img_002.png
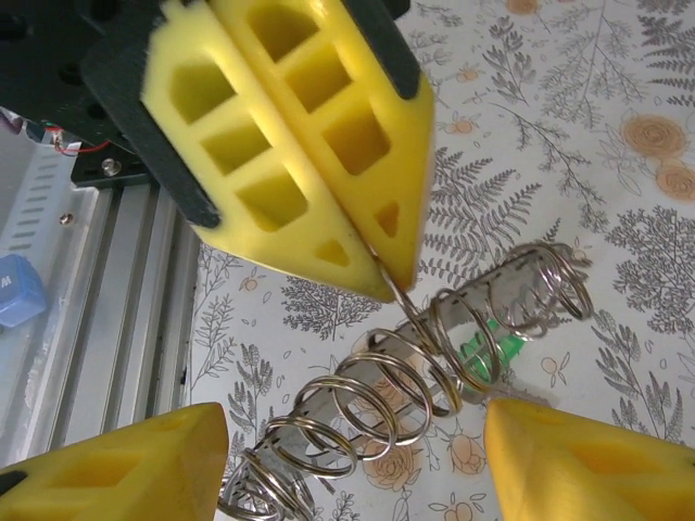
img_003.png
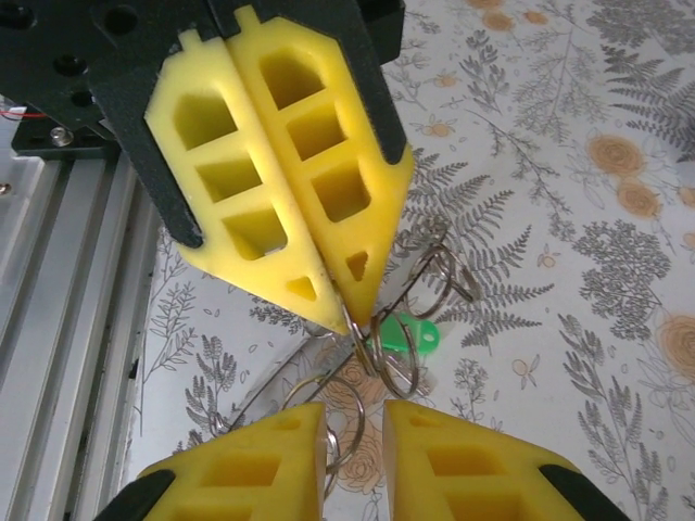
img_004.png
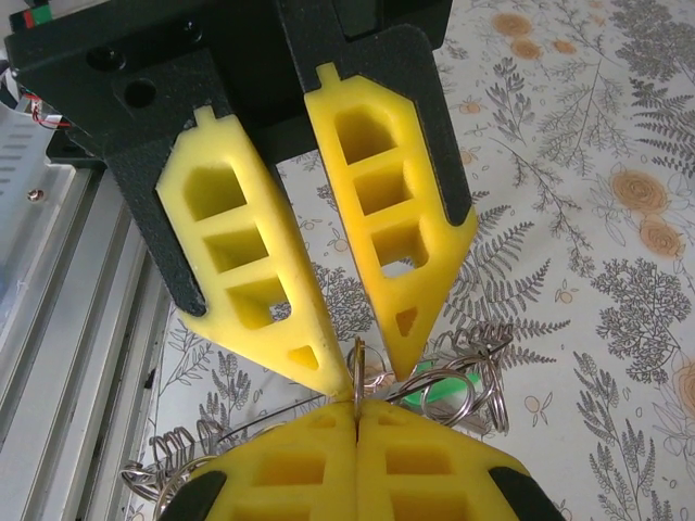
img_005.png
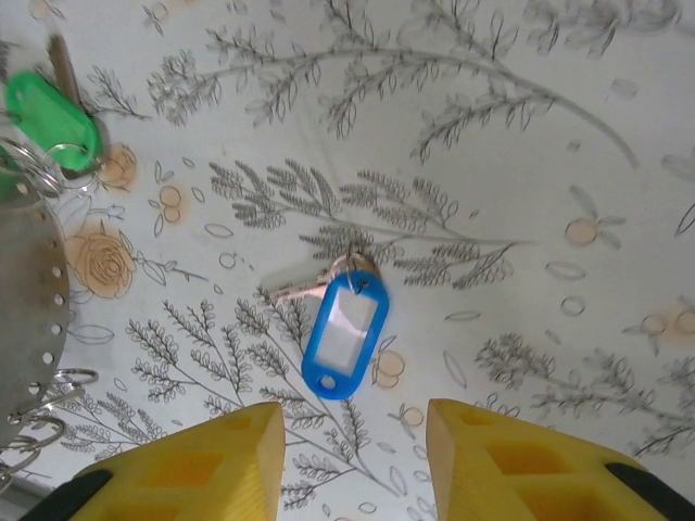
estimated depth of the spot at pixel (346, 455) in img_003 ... 202 millimetres
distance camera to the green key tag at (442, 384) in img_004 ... 217 millimetres
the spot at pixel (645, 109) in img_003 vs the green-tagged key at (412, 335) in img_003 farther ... The spot at pixel (645, 109) in img_003
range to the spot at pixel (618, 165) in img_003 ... 305 millimetres
